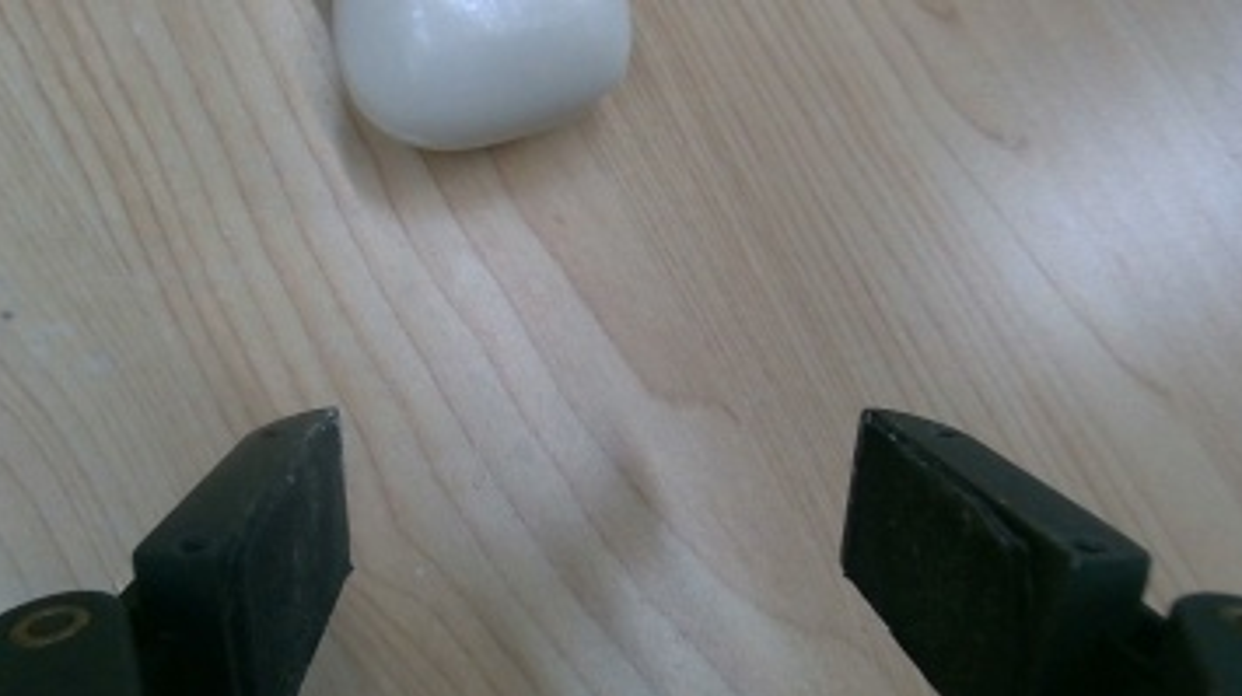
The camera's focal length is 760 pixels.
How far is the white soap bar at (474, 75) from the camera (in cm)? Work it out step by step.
Physical size: about 4.7 cm
Endpoints: (344, 75), (621, 75)
Size in pixels = 621 - 344 = 277 px
Depth = focal length * physical size / size in pixels = 760 * 4.7 / 277 = 12.9 cm
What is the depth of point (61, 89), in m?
0.132
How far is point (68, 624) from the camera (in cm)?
6.3
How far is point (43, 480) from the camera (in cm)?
12.4
